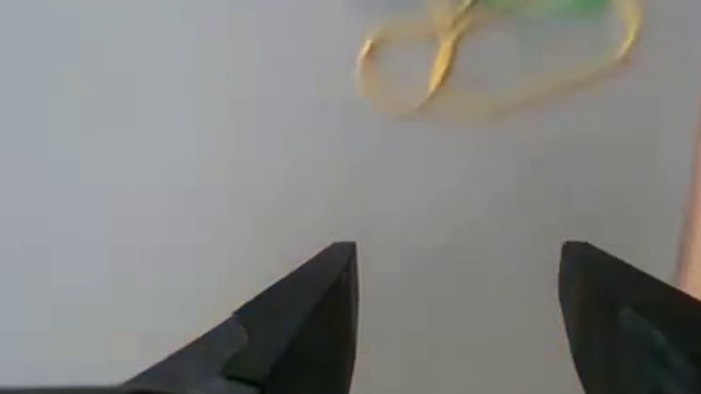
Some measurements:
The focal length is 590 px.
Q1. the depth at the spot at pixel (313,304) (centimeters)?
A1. Looks like 8 cm.

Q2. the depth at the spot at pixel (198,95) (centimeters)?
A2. Looks like 20 cm.

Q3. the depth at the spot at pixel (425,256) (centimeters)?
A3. Looks like 20 cm.

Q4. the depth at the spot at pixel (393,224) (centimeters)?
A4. Looks like 20 cm.

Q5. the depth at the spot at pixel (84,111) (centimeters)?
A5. Looks like 20 cm.

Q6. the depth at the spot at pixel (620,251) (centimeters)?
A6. Looks like 20 cm.

